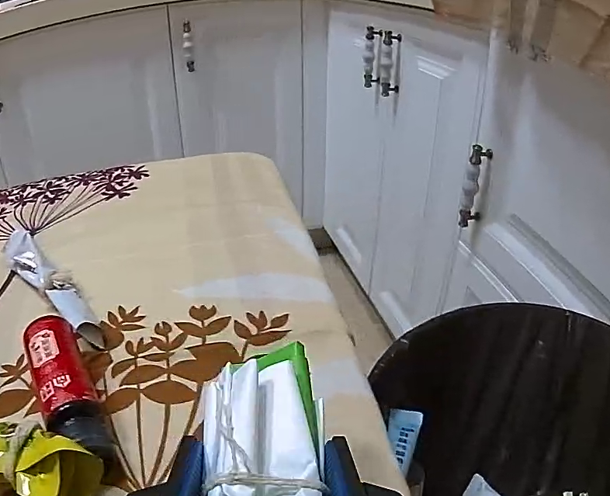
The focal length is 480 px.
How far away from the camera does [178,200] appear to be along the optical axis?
0.316 m

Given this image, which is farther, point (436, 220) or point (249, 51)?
point (249, 51)

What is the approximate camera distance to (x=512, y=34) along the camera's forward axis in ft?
1.389

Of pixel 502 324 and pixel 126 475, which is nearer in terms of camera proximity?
pixel 126 475

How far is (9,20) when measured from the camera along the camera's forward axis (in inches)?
30.93

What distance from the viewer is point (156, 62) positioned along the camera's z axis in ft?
3.186

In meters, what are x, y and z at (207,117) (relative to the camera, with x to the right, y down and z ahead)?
(-0.220, -0.310, 1.078)

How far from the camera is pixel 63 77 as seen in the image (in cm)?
91.3

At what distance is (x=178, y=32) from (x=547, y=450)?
1004 millimetres

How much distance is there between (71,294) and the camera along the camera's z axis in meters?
0.214

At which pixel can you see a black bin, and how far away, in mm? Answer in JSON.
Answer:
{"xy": [574, 438], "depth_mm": 324}

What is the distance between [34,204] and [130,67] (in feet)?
2.468

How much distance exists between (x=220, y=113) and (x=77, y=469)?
1.041 metres

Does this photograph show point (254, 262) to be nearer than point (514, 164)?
Yes

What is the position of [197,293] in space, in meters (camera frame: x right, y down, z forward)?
(-0.053, 0.022, 0.230)

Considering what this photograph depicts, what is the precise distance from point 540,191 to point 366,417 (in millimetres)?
443

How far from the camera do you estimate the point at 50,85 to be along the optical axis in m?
0.910

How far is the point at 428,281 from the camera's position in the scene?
79.7 cm
